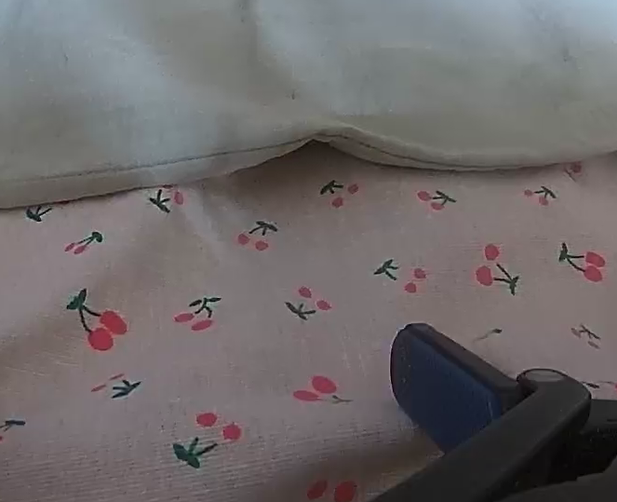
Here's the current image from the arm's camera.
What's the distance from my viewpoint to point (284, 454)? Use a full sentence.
Looking through the camera, point (284, 454) is about 6.2 in away.

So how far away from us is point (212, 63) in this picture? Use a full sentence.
In this image, the depth of point (212, 63) is roughly 9.6 in.

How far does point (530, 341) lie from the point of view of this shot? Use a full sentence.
The estimated depth of point (530, 341) from the camera is 7.4 in.

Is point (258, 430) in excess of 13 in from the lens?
No.

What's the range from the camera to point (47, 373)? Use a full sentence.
In camera coordinates, point (47, 373) has a depth of 6.5 in.

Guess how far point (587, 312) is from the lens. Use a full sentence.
The z-distance from the camera to point (587, 312) is 7.7 in.

